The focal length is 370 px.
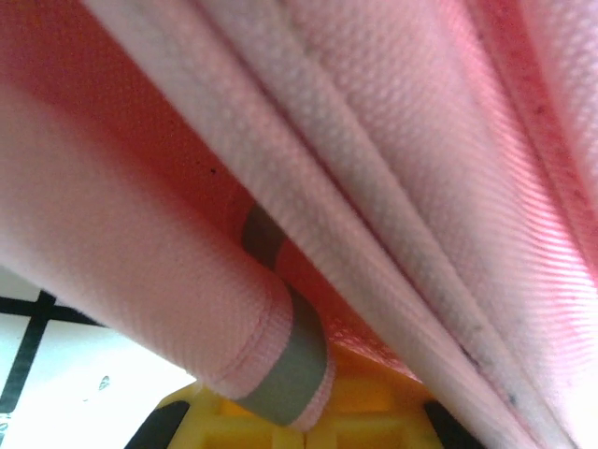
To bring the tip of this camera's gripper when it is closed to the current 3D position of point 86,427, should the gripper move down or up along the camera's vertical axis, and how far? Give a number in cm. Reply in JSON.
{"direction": "down", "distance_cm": 2.2}

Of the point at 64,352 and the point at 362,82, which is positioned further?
the point at 64,352

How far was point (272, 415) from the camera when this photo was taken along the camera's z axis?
2.18 inches

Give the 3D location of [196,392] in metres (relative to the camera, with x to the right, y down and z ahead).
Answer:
(-0.018, 0.030, 0.066)

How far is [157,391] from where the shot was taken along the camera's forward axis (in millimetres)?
111

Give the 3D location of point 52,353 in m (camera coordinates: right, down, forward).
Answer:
(-0.063, 0.033, 0.095)

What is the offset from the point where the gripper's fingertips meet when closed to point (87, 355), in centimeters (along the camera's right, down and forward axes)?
(-5.8, 0.1, 0.5)

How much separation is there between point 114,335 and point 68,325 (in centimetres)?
1.2

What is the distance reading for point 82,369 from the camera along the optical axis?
9.9 centimetres

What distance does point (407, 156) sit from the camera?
0.176 feet

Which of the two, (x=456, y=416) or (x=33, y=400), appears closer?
(x=456, y=416)

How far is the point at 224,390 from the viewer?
54mm

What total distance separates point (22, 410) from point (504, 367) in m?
0.112

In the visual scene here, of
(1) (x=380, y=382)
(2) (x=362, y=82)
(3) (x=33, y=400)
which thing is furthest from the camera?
(3) (x=33, y=400)

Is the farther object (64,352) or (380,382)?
(64,352)

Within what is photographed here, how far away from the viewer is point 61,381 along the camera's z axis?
3.81 inches

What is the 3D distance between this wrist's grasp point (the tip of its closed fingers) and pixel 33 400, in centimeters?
7.0

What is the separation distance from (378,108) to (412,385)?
50 mm

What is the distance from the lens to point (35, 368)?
9.3 centimetres

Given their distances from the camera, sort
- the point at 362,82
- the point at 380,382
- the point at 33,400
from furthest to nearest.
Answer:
the point at 33,400
the point at 380,382
the point at 362,82

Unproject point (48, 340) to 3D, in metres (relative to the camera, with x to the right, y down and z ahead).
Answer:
(-0.064, 0.029, 0.093)

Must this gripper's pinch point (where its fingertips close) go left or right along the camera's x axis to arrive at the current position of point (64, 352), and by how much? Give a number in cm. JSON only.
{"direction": "left", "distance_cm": 6.3}

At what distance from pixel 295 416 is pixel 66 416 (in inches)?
3.07

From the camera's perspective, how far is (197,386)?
0.068 metres

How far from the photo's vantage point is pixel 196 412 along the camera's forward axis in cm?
6.0
